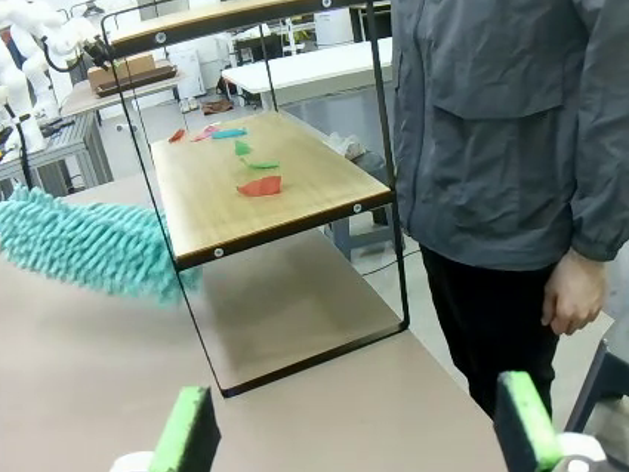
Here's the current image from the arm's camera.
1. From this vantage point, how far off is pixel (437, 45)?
Approximately 58.6 cm.
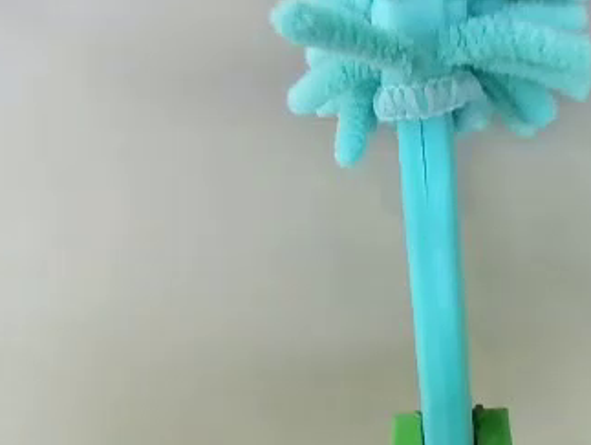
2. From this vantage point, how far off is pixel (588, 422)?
Approximately 21.3 cm.
